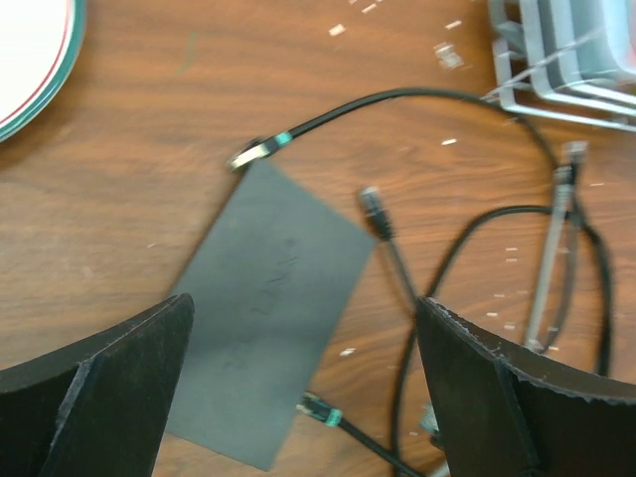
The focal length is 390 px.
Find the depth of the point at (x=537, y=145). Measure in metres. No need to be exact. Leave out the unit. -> 0.40
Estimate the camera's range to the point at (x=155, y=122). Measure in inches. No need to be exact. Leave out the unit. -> 9
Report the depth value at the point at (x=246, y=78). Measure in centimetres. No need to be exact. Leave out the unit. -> 26
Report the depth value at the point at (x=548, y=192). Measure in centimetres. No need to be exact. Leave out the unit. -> 40
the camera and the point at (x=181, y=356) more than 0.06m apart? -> Yes
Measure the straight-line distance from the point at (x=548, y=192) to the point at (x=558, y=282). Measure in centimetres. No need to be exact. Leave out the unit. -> 9
